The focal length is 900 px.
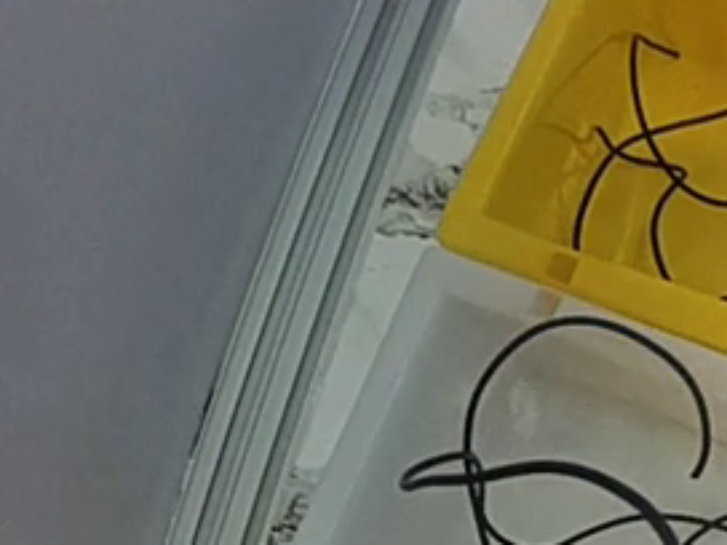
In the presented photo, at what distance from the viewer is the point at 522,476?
0.899 feet

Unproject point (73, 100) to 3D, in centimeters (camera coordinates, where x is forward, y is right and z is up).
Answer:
(28.1, -9.5, 5.6)

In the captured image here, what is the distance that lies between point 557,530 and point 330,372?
10.2 centimetres

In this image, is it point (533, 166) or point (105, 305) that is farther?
point (105, 305)

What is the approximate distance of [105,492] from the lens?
33.5cm

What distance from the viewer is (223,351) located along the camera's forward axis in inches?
15.15

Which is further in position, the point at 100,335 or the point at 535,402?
the point at 100,335

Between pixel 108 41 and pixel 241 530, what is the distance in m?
0.18

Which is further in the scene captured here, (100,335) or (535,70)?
(100,335)

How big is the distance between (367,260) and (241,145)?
0.268 feet

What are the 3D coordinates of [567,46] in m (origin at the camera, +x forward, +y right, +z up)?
(0.234, 0.054, 0.061)

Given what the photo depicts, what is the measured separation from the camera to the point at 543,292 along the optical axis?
0.695 feet

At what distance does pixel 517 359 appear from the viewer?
227 mm

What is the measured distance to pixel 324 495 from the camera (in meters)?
0.22

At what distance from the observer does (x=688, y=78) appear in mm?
288

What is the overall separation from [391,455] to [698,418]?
0.08m

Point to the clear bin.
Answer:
(364, 527)

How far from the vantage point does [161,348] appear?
0.35 meters
